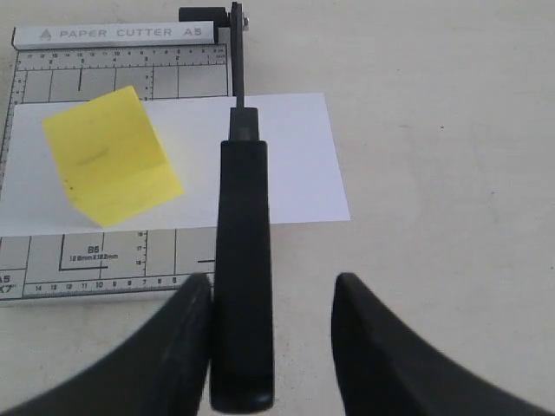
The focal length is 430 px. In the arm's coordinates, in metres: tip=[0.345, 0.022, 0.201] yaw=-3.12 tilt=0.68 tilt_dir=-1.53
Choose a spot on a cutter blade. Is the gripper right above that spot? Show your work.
Cutter blade: at (243, 260)
Going straight down, the gripper lands at: (273, 303)
Offset right in the image ~ -0.010 m
Offset up in the image ~ 0.012 m
Image right, in the arm's axes = (cos(yaw), sin(yaw)) = (cos(-3.12), sin(-3.12)) = (-1.000, -0.022)
Image up, in the arm's axes = (-sin(yaw), cos(yaw)) = (0.022, -1.000)
Move = offset right * image right + offset up * image up = -0.010 * (-1.000, -0.022) + 0.012 * (0.022, -1.000) = (0.010, -0.012) m
Target = tip + move = (0.345, 0.022) + (0.010, -0.012) = (0.355, 0.010) m
Length of the move = sqrt(0.010**2 + (-0.012)**2) = 0.016 m
Lined up (within 0.02 m)? 0.016 < 0.02, so yes
